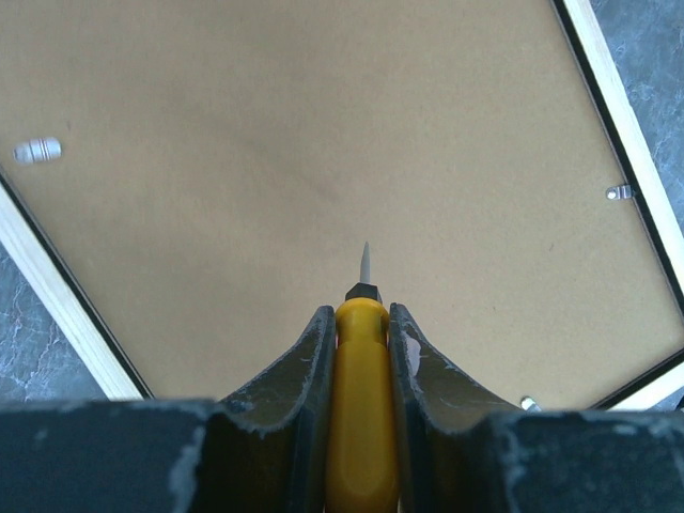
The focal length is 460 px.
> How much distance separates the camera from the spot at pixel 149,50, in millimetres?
240
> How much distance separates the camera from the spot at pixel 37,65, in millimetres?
236
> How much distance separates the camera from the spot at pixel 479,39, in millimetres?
259
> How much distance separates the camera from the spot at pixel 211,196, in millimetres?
251
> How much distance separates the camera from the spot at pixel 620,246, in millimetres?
283
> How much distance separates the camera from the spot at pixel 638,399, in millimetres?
289
